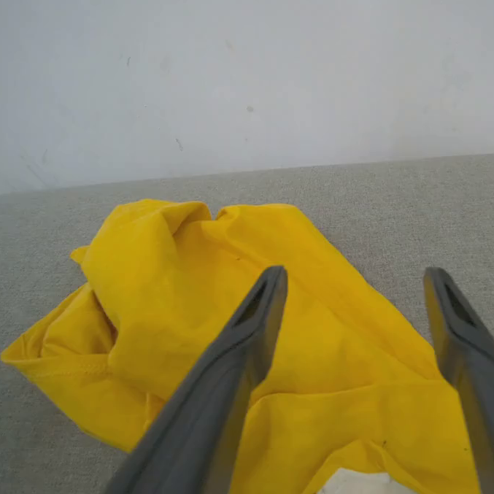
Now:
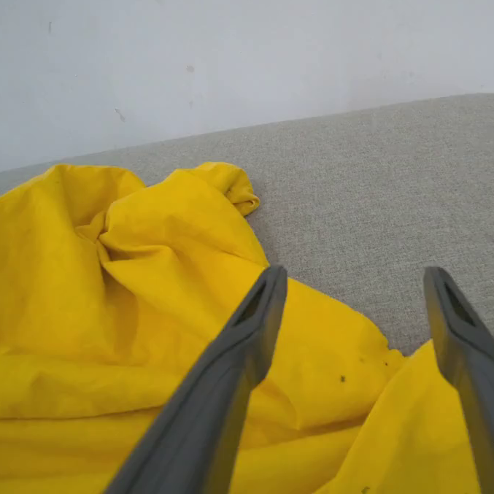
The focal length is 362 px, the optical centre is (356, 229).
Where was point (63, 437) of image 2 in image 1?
hidden
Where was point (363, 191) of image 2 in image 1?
[413, 245]
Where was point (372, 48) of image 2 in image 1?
[419, 103]
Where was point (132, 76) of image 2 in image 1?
[196, 111]
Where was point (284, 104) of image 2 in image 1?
[331, 147]
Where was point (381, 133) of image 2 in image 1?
[427, 187]
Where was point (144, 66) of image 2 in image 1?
[208, 103]
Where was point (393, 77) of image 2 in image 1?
[436, 130]
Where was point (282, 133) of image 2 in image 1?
[333, 179]
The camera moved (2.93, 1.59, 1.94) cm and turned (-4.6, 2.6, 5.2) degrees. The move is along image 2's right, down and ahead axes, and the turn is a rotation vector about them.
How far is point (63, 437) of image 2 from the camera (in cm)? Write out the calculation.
Match in image 1: hidden, so can't triangulate
Depth ≈ 16.1 cm
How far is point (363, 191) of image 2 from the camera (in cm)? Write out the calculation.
Match in image 1: (413, 245)
Lens distortion: small
With the camera's turn undone = (413, 245) rotated by (4.6, -2.6, -5.2) degrees = (396, 211)
Shift in x = 396 − 363 = 33 px
Pixels from centre = 396 − 356 = 40 px
Depth = (focal length × move right − pixels from centre × move ahead) ÷ shift = (362 × 2.93 − 40 × 1.94) ÷ 33 = (1060.66 − 77.6) ÷ 33 = 983.06 ÷ 33 = 29.8 cm
